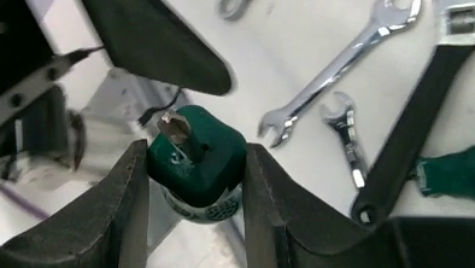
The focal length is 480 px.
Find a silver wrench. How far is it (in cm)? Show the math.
Position in the image: (390, 19)
Endpoints: (275, 130), (398, 8)
Size in pixels = √((398 - 275)² + (130 - 8)²) = 173 px
Physical size ≈ 12.9 cm
Depth = focal length · physical size / size in pixels = 480 · 12.9 / 173 = 35.8 cm
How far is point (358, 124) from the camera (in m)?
0.334
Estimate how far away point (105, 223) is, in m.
0.084
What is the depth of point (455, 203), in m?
0.280
